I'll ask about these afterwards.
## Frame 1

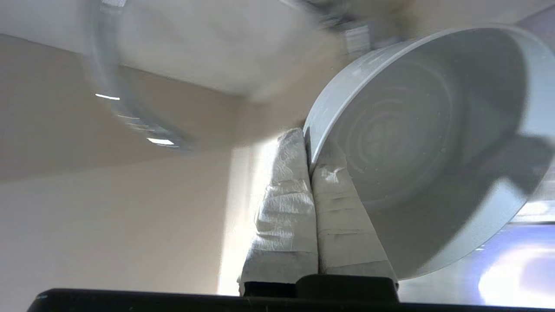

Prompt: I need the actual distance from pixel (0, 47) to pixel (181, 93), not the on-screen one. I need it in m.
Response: ~0.328 m.

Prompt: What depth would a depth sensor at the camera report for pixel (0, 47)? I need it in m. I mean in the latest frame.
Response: ~0.512 m.

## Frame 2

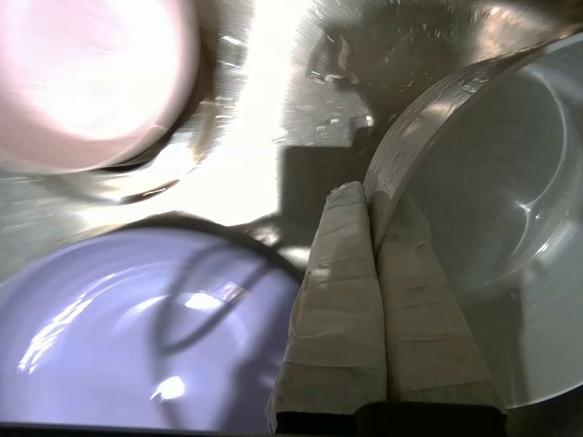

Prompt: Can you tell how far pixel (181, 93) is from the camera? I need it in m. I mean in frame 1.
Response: ~0.682 m.

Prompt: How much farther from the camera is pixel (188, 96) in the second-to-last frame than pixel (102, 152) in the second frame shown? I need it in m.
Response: 0.463 m.

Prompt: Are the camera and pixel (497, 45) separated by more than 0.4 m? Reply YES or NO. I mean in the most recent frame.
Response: NO.

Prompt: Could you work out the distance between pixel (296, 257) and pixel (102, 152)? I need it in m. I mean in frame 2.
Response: ~0.121 m.

